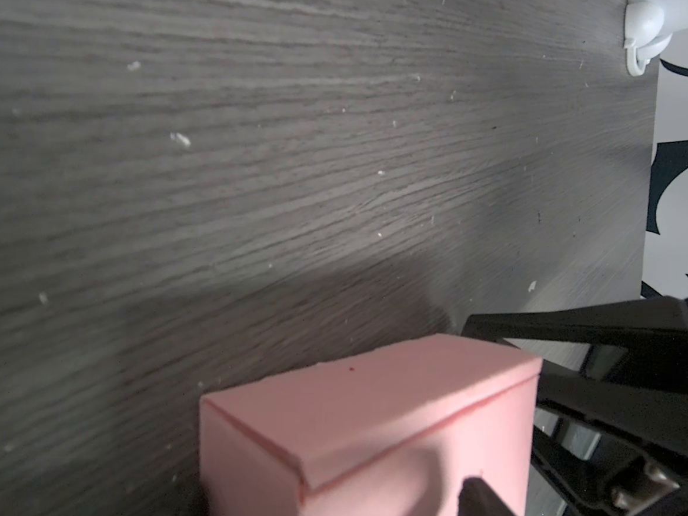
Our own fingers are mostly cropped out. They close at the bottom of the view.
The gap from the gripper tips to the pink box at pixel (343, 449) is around 1 in.
